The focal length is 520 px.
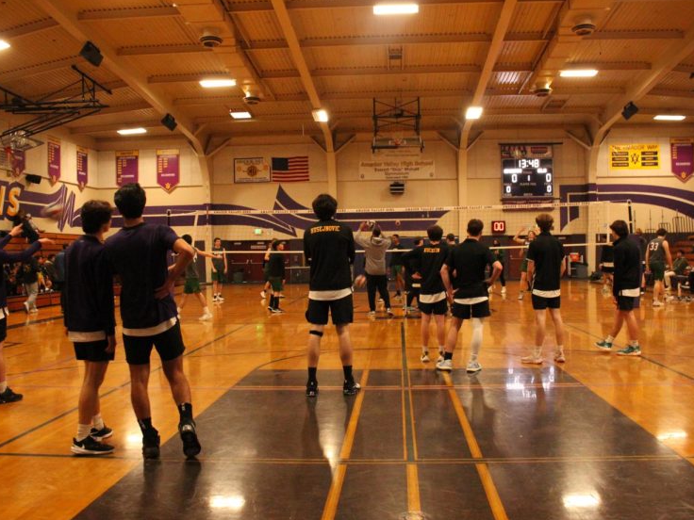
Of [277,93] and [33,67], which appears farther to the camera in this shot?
[277,93]

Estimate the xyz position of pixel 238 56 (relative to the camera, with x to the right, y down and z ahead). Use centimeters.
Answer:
(-289, -540, 1390)

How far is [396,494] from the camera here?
283 cm

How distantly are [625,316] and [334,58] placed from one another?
39.4 feet

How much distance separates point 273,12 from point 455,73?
6616 mm

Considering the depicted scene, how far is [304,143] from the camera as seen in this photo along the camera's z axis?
75.8ft

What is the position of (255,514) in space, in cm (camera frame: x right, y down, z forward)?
(-47, 129, 264)

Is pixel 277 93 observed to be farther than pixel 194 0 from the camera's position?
Yes

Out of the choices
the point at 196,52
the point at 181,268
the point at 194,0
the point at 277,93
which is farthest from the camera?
the point at 277,93

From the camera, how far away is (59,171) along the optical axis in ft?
69.0

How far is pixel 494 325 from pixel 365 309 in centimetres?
391

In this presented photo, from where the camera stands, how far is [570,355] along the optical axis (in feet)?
21.9

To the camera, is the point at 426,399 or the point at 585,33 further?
the point at 585,33

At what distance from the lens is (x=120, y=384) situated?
5545 millimetres

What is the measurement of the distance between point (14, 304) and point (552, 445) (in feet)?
48.0

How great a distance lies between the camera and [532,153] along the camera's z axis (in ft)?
73.4

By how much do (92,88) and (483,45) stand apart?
12.2 metres

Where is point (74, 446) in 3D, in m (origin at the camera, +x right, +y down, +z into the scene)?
(-1.88, 1.29, 3.61)

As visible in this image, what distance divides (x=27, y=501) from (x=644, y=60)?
1853 cm

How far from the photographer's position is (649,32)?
13947mm

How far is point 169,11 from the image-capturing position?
12695 mm

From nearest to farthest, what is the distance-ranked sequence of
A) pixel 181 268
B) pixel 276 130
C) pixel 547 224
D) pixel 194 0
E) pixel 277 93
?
pixel 181 268 < pixel 547 224 < pixel 194 0 < pixel 277 93 < pixel 276 130

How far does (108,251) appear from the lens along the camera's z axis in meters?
3.41
